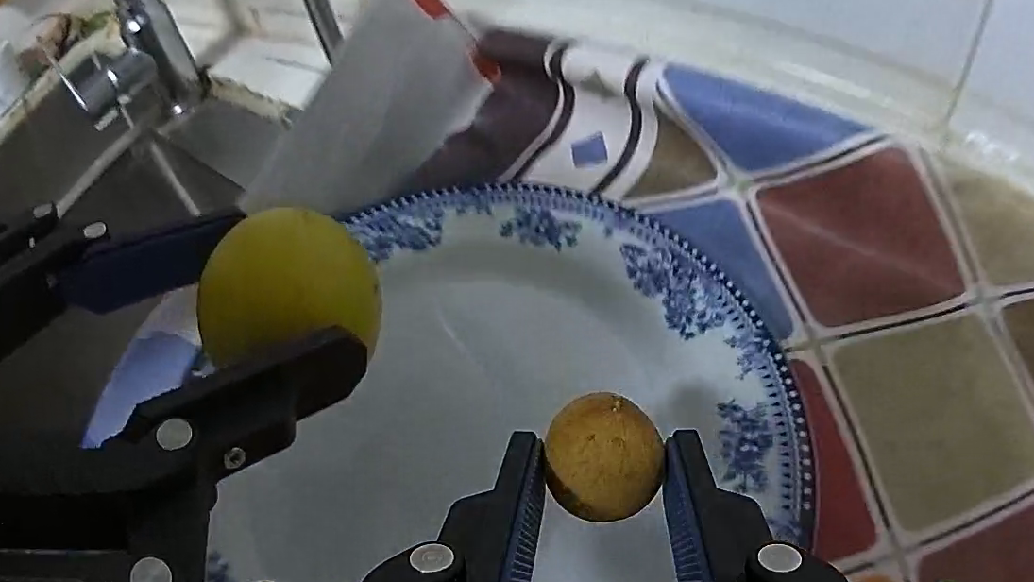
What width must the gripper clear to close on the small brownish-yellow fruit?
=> roughly 2.4cm
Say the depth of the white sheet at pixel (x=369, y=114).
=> roughly 21.3cm
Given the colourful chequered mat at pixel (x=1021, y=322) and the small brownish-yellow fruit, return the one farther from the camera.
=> the colourful chequered mat
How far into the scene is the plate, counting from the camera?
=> roughly 18.9cm
